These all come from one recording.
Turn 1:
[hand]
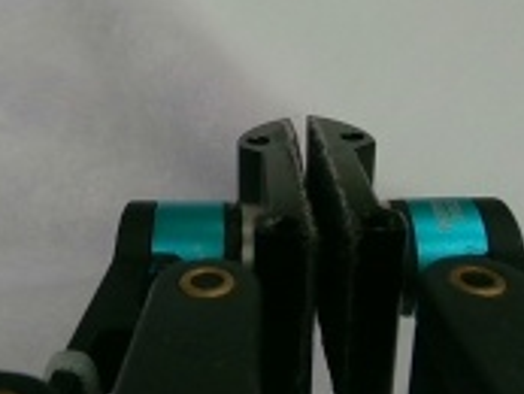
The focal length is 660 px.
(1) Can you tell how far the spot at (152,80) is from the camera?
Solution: 18.5 centimetres.
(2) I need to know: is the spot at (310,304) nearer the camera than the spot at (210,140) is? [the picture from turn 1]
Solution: Yep
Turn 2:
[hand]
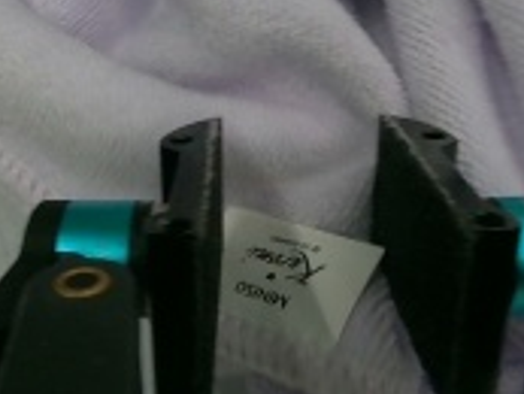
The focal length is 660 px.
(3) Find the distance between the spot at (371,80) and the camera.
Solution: Looks like 12.1 centimetres.
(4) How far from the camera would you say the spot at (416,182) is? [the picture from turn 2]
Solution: 9.1 centimetres.
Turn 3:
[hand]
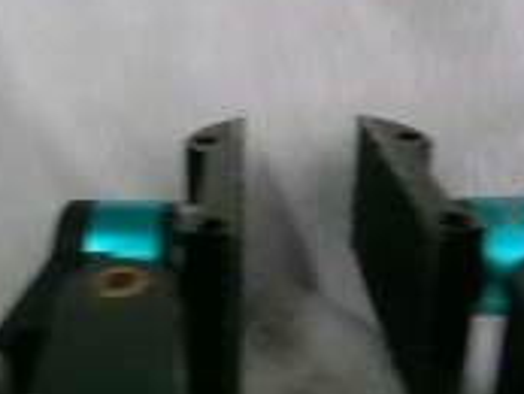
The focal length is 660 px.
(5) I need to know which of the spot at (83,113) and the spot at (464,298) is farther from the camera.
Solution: The spot at (83,113) is the farther one.
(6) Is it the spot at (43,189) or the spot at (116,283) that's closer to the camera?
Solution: The spot at (116,283), it seems.
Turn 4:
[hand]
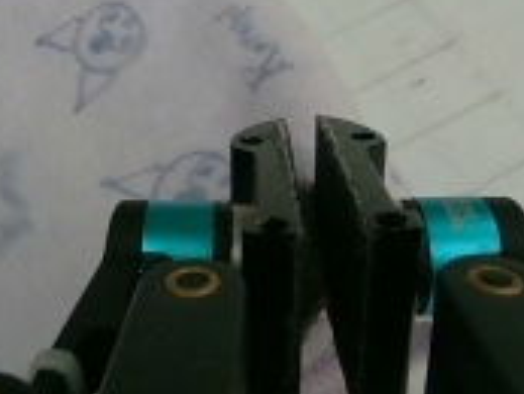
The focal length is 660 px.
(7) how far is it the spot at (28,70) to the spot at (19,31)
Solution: 1.4 centimetres or so.
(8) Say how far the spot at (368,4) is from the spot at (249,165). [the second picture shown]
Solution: Somewhere around 5.8 centimetres.
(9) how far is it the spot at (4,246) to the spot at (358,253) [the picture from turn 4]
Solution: ~10.1 centimetres
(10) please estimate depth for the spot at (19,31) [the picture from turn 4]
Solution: Depth: 18.1 centimetres.
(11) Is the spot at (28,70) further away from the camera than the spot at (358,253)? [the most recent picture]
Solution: Yep
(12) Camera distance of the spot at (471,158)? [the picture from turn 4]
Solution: Roughly 16.8 centimetres from the viewpoint.
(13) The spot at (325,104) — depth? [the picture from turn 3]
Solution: 14.1 centimetres or so.
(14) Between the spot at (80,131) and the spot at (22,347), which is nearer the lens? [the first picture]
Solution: Looks like the spot at (22,347).
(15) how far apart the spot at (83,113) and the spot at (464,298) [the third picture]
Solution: Roughly 9.4 centimetres in a straight line.
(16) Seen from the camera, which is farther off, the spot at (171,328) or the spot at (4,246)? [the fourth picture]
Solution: The spot at (4,246) lies farther out.
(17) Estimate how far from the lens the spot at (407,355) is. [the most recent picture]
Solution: About 8.7 centimetres.
